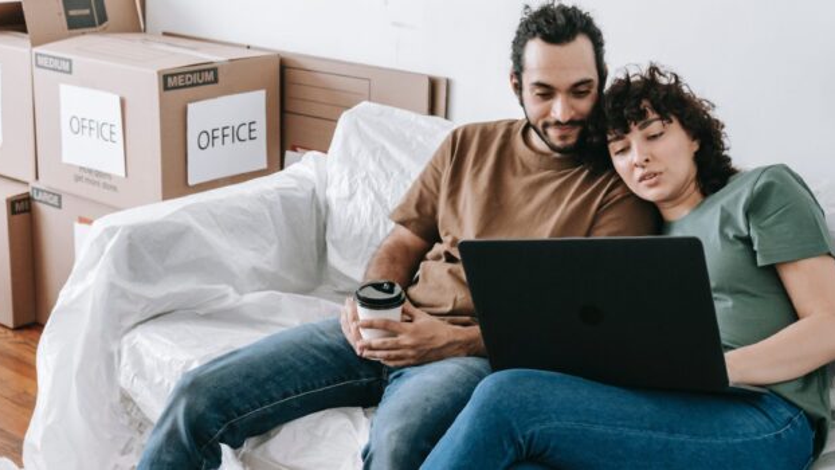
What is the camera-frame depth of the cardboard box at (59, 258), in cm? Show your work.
Edge pixels: (116, 208), (41, 323)
Physical span across the line of sight ≈ 33.1 cm
Span in the image = √((116 − 41)² + (323 − 208)²) = 137 px
Focal length ≈ 1260 px
Depth = focal length × physical span ÷ span in the image = 1260 × 33.1 ÷ 137 = 304.4 cm
